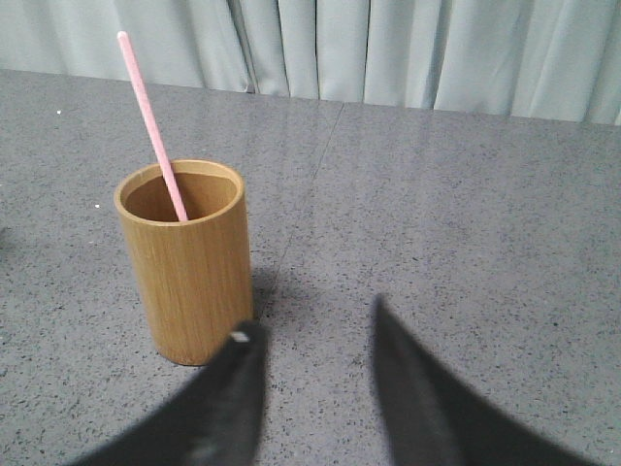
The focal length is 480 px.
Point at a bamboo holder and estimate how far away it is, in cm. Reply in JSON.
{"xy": [191, 265], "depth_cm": 30.2}
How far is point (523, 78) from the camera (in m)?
0.696
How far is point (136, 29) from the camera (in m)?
0.767
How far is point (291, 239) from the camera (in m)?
0.480
